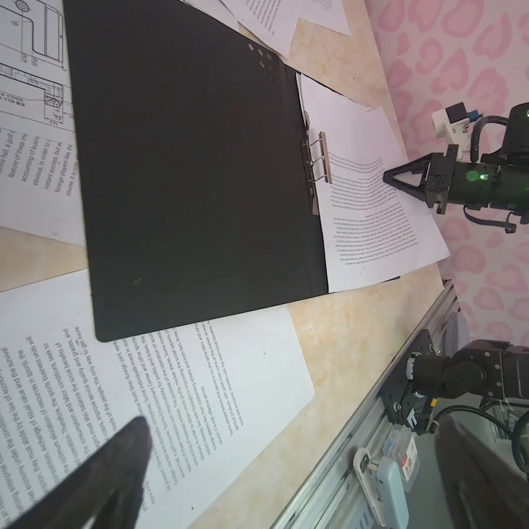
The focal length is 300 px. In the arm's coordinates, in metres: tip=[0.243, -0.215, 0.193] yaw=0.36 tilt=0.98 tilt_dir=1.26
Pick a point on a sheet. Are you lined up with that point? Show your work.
Sheet: at (5, 395)
Where the gripper would land, going straight down: (122, 382)
Gap right in the image ≈ -0.065 m
Gap up in the image ≈ -0.002 m
Image right, in the arm's axes = (cos(yaw), sin(yaw)) = (cos(0.36), sin(0.36)) = (0.936, 0.352)
Image up, in the arm's axes = (-sin(yaw), cos(yaw)) = (-0.352, 0.936)
Move = gap right × image right + gap up × image up = -0.065 × (0.936, 0.352) + (-0.002) × (-0.352, 0.936) = (-0.060, -0.025) m
Goal = tip + move = (0.243, -0.215) + (-0.060, -0.025) = (0.183, -0.240) m
Distance to move = √((-0.060)² + (-0.025)²) = 0.065 m
Lined up (within 0.02 m)? 0.065 ≥ 0.02, so no
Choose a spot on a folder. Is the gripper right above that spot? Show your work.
Folder: at (199, 157)
Where the gripper would land, going straight down: (122, 382)
Gap right in the image ≈ 0.045 m
Gap up in the image ≈ 0.197 m
Image right, in the arm's axes = (cos(yaw), sin(yaw)) = (cos(0.36), sin(0.36)) = (0.936, 0.352)
Image up, in the arm's axes = (-sin(yaw), cos(yaw)) = (-0.352, 0.936)
Move = gap right × image right + gap up × image up = 0.045 × (0.936, 0.352) + 0.197 × (-0.352, 0.936) = (-0.027, 0.200) m
Goal = tip + move = (0.243, -0.215) + (-0.027, 0.200) = (0.216, -0.015) m
Distance to move = √((-0.027)² + 0.200²) = 0.202 m
Lined up (within 0.02 m)? 0.202 ≥ 0.02, so no
